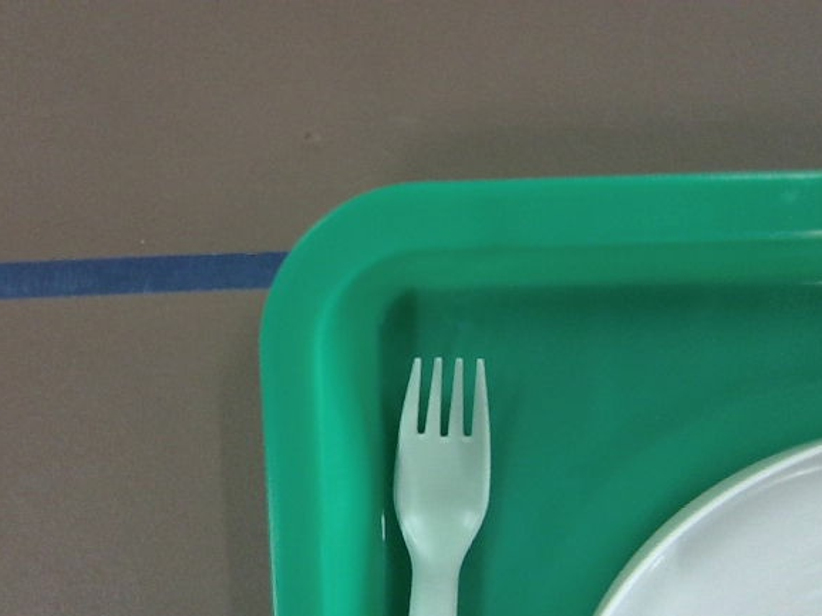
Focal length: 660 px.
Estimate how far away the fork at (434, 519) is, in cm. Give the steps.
Real size ≈ 2.4 cm
Endpoints: (397, 519), (482, 519)
Size in pixels = 482 − 397 = 85 px
Distance = focal length × real size / size in pixels = 660 × 2.4 / 85 = 18.6 cm
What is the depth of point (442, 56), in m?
0.187
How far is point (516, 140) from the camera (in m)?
0.190
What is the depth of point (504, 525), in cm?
19.8
